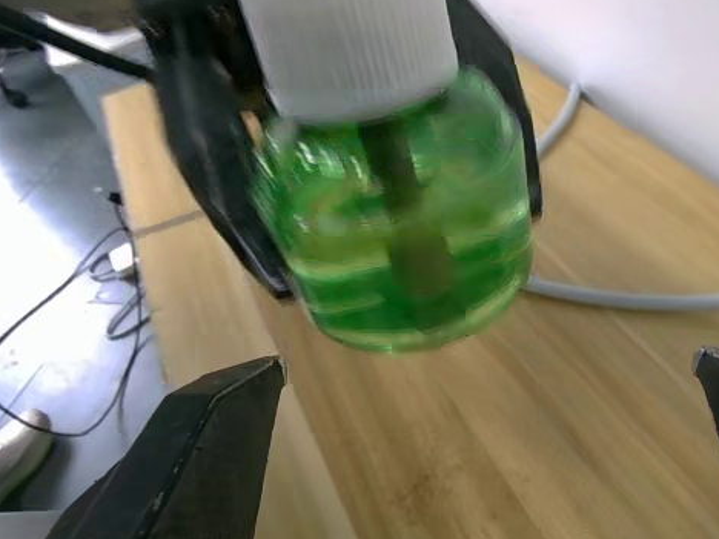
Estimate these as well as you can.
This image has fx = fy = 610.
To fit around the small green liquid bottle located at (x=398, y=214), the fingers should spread 0.040 m.
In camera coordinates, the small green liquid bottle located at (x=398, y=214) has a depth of 0.090 m.
